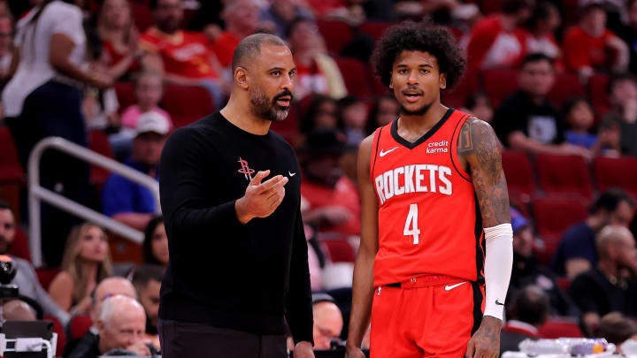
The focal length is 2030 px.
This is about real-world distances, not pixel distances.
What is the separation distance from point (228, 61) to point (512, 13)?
484 centimetres

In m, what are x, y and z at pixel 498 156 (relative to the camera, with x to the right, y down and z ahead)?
(0.67, -0.08, 7.59)

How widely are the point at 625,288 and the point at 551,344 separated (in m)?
7.43

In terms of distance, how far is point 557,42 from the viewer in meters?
28.1

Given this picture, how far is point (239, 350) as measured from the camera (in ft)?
23.1

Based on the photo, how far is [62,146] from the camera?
45.7 ft

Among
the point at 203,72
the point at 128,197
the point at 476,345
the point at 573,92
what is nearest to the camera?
the point at 476,345

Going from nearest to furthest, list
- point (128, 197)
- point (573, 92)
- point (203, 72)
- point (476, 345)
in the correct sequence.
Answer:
1. point (476, 345)
2. point (128, 197)
3. point (203, 72)
4. point (573, 92)

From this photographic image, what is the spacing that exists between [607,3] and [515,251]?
12.4 metres

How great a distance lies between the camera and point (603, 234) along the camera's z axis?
1659 centimetres

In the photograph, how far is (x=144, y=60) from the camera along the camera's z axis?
1889 centimetres

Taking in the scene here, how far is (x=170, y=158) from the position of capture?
7.05m

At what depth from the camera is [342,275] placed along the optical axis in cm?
1522

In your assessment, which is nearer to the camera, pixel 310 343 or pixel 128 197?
pixel 310 343

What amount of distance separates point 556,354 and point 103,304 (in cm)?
319

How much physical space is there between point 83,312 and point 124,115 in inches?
195

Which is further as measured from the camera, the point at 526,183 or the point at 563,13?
the point at 563,13

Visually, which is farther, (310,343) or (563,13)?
(563,13)

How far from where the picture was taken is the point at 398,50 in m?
8.05

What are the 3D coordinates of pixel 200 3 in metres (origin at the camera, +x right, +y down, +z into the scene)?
(-1.27, -1.89, 21.80)

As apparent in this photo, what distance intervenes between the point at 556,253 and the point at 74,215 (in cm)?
530

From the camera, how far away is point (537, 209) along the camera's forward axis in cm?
1991

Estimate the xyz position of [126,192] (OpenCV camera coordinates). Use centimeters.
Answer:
(-145, 10, 1524)
